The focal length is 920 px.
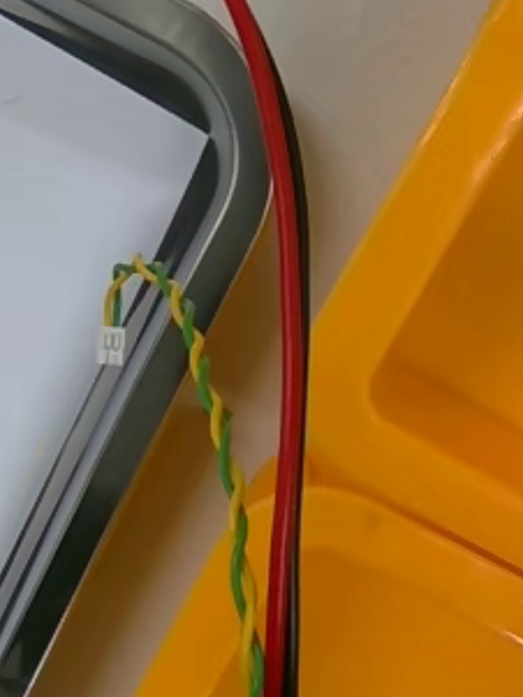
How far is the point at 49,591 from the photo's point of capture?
253 millimetres

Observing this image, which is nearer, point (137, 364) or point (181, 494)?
point (137, 364)

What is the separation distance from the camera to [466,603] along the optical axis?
0.202 metres

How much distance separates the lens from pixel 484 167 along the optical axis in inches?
7.34

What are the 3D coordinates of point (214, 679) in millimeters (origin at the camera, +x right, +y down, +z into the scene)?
(-11, 79, 211)

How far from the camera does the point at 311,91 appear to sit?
25.1 centimetres

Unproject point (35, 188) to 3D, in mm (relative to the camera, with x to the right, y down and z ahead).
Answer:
(-61, -43, 256)

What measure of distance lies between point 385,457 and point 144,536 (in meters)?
0.104

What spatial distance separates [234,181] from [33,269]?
6.7 centimetres

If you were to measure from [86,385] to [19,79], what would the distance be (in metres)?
0.083

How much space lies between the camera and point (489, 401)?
261 millimetres

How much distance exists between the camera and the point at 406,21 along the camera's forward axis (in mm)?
246

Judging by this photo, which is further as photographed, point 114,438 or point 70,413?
point 70,413

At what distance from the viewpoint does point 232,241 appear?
0.234 meters

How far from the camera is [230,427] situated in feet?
0.877

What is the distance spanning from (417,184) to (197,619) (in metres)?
0.108
